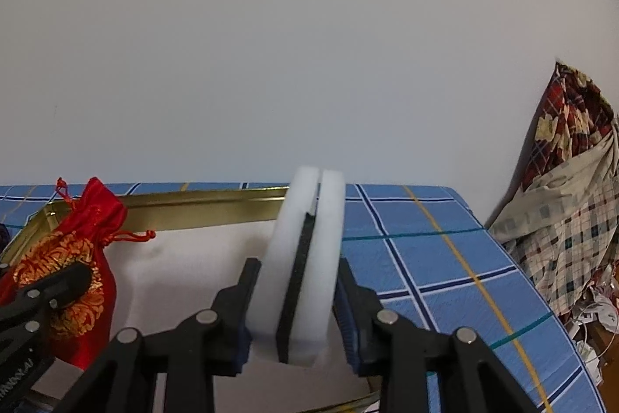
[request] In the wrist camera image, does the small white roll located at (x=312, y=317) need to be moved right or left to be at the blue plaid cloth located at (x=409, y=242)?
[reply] Right.
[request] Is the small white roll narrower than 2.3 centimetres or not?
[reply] Yes.
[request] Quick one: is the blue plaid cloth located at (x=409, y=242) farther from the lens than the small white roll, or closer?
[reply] Farther.
